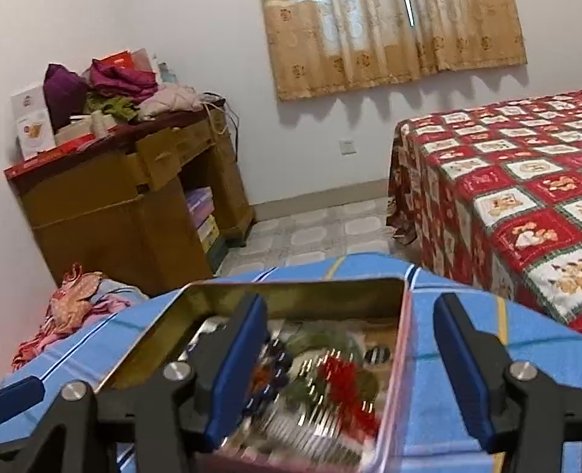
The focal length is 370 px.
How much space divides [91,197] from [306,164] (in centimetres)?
135.4

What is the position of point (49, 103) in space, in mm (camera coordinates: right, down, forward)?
(-918, -457, 1081)

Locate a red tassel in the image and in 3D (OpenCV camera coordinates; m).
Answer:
(349, 382), at (0.031, 0.085, 0.199)

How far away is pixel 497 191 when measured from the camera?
1.513ft

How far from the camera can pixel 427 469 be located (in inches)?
6.14

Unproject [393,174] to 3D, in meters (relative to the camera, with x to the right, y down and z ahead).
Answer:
(0.384, -0.233, 1.338)

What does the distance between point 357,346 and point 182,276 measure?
1.150 metres

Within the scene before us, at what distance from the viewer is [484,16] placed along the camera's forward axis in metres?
1.581

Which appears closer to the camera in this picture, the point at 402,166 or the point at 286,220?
the point at 402,166

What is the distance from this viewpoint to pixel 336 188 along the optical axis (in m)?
2.204

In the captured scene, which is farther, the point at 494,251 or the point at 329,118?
the point at 329,118

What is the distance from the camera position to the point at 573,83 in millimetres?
1657

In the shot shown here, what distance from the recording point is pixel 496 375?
7.2 centimetres

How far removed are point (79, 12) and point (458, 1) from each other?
2.089 metres

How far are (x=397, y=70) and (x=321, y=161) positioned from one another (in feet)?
2.288

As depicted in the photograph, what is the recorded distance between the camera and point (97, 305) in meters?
1.101

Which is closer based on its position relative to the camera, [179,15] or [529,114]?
[529,114]

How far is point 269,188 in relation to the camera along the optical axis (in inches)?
88.96
